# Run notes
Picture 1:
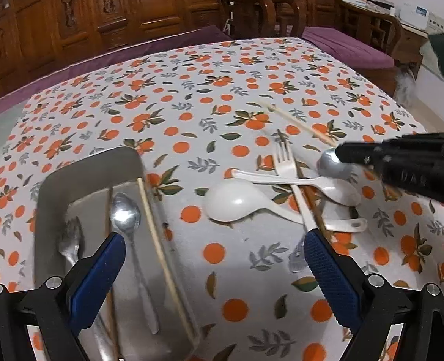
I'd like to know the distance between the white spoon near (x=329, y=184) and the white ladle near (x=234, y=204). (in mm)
109mm
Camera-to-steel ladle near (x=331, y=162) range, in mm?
245mm
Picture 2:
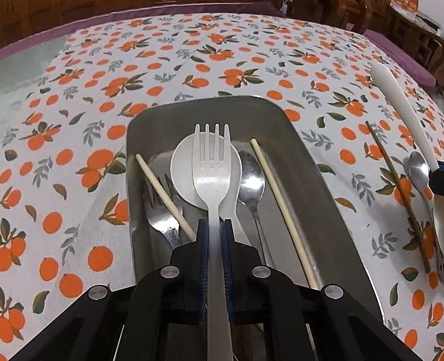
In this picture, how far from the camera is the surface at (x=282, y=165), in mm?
195mm
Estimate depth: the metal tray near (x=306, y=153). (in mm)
155mm
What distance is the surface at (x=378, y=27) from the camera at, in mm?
1009mm
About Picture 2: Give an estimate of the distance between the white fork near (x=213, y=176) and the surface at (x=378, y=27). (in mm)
1646mm
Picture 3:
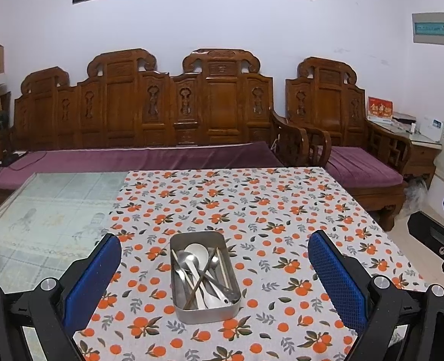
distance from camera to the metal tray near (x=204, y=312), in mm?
357mm
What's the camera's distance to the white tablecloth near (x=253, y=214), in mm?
691mm
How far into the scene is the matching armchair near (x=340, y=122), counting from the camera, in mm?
1583mm
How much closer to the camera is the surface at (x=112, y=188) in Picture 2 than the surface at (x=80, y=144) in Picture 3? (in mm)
1274mm
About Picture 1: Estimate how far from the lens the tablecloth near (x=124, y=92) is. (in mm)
406mm
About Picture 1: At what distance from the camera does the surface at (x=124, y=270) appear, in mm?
195mm
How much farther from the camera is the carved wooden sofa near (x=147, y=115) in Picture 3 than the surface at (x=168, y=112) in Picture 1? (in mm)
1114mm
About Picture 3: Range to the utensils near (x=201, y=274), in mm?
454mm
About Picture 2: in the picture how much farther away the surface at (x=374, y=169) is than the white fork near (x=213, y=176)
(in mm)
54mm
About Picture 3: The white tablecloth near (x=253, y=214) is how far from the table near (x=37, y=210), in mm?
748mm
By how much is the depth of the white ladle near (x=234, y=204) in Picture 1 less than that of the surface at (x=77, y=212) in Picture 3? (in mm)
416mm
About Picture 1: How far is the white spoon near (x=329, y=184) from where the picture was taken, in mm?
242mm
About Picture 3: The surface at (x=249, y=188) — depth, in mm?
822mm
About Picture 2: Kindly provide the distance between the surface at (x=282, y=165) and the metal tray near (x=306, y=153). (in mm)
41mm
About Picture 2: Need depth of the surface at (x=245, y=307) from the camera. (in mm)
68mm
